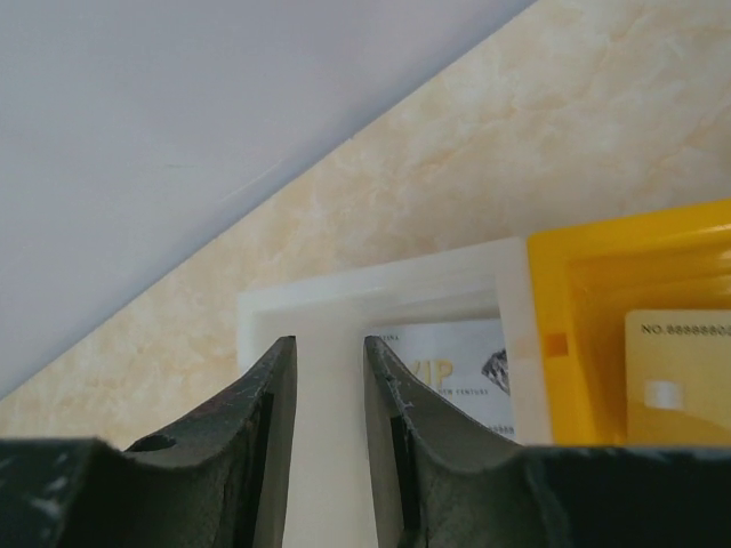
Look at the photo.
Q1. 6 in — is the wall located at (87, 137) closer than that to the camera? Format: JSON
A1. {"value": false}

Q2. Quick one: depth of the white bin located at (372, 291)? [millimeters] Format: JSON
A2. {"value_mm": 182}

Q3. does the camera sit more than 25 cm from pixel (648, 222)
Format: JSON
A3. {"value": false}

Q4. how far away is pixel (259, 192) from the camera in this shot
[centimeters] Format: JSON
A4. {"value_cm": 31.7}

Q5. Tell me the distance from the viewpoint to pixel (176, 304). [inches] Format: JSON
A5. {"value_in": 13.5}

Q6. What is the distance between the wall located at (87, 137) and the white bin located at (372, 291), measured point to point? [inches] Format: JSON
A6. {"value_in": 6.4}

